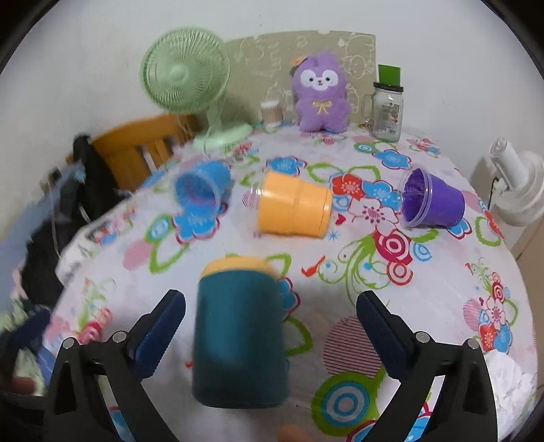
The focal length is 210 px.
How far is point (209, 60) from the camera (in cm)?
30.6
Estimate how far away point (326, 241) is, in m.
0.227
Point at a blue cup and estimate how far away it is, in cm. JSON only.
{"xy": [201, 192], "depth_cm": 30.8}
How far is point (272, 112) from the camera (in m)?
0.505
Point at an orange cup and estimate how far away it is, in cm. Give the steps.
Pixel: (294, 209)
Opposite edges: (258, 201), (331, 209)
Apparent size = sqrt((331 - 258)^2 + (209 - 201)^2) = 73 px
Real size ≈ 7.1 cm
Distance from the camera = focal length * real size / apparent size = 210 * 7.1 / 73 = 20.4 cm
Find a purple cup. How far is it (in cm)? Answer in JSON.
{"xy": [432, 201], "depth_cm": 17.2}
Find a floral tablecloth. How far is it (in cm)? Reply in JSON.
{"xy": [391, 282], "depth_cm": 17.7}
